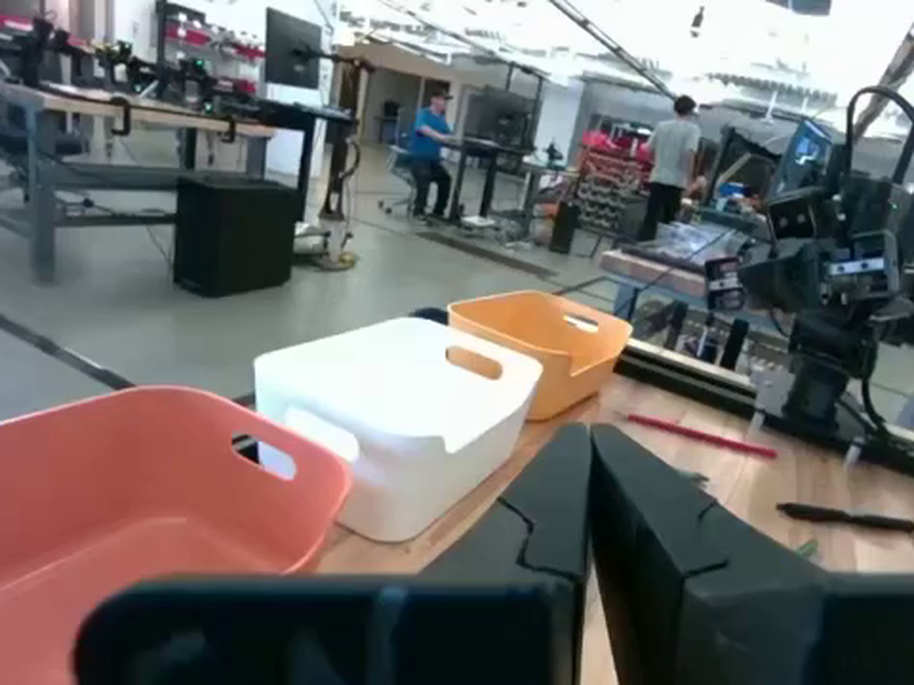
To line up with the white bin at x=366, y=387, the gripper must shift left.
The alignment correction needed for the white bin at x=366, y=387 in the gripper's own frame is 15.9cm to the left and 15.3cm down.
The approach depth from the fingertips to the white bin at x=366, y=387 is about 38.0cm.
